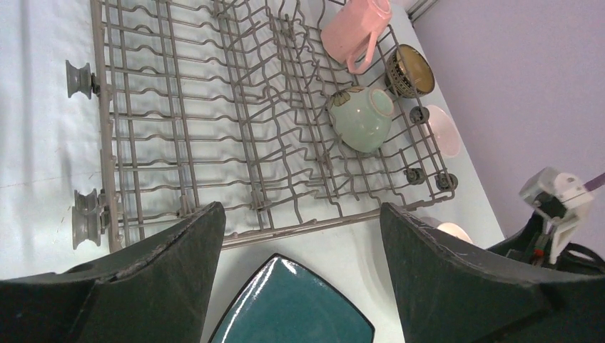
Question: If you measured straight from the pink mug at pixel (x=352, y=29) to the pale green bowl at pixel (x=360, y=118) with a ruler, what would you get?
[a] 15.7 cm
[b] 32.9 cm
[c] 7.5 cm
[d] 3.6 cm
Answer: [a]

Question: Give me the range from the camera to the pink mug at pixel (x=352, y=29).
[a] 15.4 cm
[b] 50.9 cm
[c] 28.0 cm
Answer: [b]

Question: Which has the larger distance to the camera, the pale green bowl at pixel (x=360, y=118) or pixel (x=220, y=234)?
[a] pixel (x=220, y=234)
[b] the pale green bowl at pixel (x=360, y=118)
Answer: [b]

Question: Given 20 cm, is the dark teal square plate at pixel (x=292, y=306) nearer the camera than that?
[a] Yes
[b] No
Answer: [b]

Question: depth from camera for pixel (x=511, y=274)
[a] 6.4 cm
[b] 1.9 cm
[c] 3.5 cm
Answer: [a]

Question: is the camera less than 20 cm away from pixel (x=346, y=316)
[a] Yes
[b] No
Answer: [b]

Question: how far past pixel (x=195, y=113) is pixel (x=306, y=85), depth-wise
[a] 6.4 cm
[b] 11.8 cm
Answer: [b]

